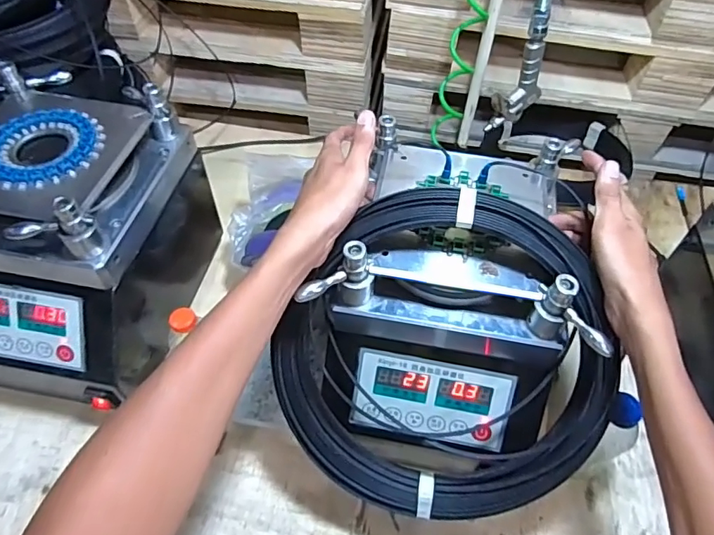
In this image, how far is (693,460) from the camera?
339mm

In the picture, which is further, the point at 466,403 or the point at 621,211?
the point at 466,403

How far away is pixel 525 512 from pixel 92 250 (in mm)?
540

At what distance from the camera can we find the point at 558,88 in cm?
92.0

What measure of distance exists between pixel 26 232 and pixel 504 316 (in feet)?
1.455

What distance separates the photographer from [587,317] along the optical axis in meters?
0.427

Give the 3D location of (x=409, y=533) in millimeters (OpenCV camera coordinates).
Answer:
(59, 287, 588)

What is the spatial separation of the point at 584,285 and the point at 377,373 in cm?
21.3

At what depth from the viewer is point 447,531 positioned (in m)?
0.585

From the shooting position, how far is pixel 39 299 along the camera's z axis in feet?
1.802

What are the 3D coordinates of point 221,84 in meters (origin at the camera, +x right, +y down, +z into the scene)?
(-0.300, -0.408, 1.101)

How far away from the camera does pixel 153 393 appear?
0.346 meters

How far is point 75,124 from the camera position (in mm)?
549

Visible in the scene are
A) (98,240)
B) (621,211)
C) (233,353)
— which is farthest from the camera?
(98,240)

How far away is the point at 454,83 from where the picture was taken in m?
0.916

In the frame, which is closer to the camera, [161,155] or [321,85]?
[161,155]

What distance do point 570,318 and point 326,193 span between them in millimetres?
228

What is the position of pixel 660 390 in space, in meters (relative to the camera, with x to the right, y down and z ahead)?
(0.216, 0.086, 0.361)

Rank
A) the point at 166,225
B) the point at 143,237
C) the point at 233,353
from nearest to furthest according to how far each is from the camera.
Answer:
the point at 233,353 < the point at 143,237 < the point at 166,225

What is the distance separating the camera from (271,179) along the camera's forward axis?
732 mm

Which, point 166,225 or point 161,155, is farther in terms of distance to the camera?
point 166,225

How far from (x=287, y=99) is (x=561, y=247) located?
81.1 centimetres

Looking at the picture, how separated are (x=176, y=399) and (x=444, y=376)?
10.13 inches
